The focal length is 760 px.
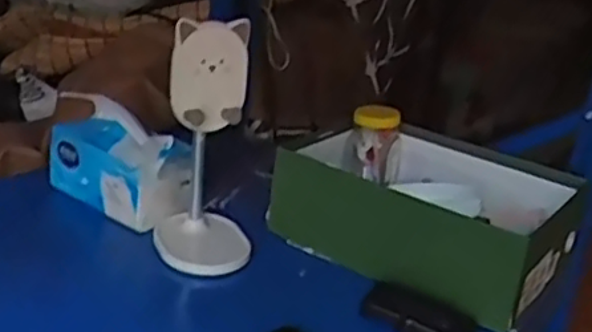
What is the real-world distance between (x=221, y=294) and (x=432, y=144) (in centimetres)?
33.5

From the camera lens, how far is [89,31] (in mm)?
1399

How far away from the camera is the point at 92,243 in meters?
0.864

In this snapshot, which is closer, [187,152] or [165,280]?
[165,280]

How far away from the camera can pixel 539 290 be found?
0.801 metres

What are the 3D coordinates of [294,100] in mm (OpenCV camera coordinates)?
(-4, -129, 1496)

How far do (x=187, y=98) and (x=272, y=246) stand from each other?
0.655 feet

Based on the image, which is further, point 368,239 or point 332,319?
point 368,239

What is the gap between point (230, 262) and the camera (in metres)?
0.809

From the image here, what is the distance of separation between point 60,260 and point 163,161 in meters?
0.161

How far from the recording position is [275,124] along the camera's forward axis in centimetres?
146.9

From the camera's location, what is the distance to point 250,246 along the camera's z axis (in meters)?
0.848

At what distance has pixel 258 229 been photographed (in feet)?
2.919

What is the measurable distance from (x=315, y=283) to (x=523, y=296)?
0.208 meters

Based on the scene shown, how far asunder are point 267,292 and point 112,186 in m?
0.220

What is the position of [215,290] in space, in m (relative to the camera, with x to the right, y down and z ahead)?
(-0.083, 0.129, 0.789)

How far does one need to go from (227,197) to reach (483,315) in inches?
12.66

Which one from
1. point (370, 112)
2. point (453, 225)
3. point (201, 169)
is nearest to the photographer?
point (453, 225)

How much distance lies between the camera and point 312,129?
4.968 ft

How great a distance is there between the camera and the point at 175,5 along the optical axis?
137.5 cm

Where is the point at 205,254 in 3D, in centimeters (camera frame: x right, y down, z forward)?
(-9.8, 9.5, 81.6)

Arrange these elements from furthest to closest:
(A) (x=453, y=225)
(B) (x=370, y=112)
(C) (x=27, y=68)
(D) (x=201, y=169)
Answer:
(C) (x=27, y=68)
(B) (x=370, y=112)
(D) (x=201, y=169)
(A) (x=453, y=225)
